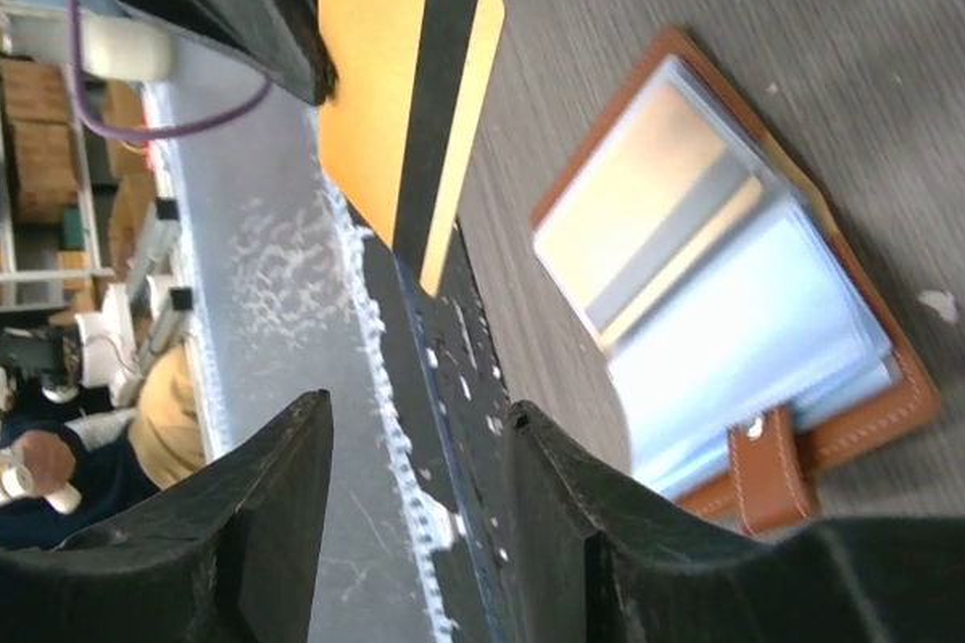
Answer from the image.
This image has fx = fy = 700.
claw tip to the striped gold card near (411, 10) distance (cm)	8
the card holder near (677, 142) left-right relation to gripper	right
jaw tips to the card holder near (677, 142) forward along the gripper's pointing direction (cm)	12
